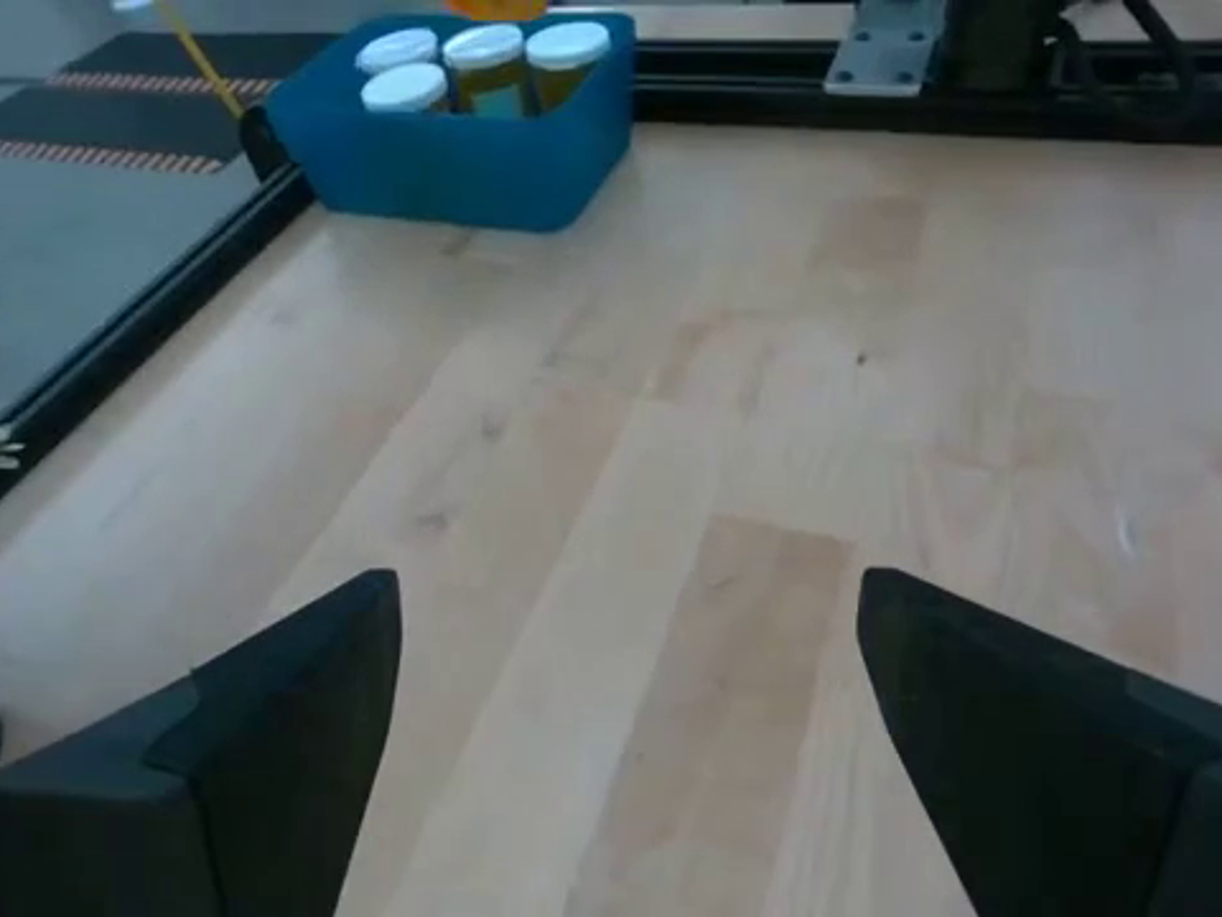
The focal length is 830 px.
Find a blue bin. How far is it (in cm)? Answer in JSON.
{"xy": [459, 128], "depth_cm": 40.2}
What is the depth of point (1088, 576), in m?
0.254
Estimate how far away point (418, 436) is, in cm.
34.6
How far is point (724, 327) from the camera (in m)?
0.362
